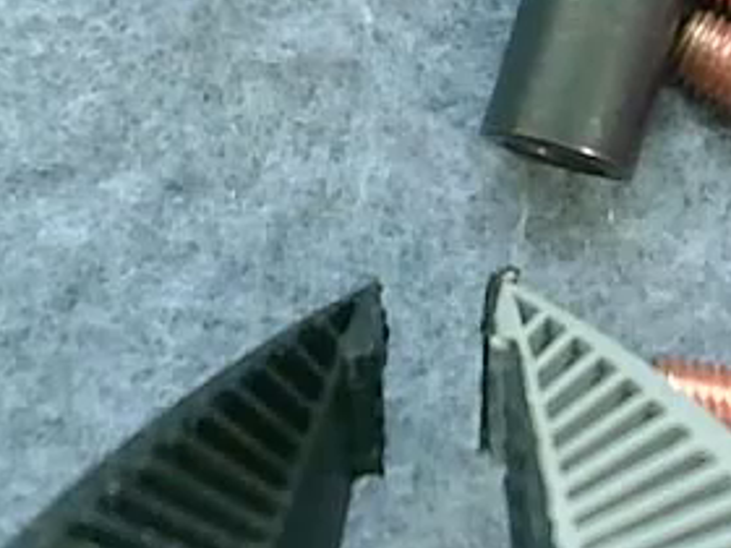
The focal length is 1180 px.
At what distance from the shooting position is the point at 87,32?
14.4 centimetres

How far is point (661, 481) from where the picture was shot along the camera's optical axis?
96mm

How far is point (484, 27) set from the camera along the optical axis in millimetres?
138

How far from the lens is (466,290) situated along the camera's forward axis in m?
0.138

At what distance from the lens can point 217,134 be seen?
142 millimetres

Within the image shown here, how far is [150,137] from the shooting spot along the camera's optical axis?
0.469ft

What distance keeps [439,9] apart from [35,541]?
0.247 feet

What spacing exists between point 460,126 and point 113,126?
0.137ft

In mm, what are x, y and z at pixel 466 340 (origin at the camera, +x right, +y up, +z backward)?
(12, -8, -138)

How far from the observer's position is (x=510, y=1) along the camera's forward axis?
0.138 metres

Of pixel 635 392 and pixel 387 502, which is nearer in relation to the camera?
pixel 635 392

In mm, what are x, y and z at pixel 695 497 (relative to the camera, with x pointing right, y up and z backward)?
(26, -18, -95)

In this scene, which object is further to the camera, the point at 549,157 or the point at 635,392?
the point at 549,157

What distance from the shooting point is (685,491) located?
0.095 meters

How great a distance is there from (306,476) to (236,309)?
41 mm

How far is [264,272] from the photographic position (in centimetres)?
14.1

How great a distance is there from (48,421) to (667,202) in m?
0.077

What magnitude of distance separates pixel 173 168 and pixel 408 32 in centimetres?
3.2

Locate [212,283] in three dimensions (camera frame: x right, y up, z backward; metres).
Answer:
(-0.018, -0.001, -0.142)

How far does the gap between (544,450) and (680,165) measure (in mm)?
49

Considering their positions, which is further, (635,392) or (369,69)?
(369,69)
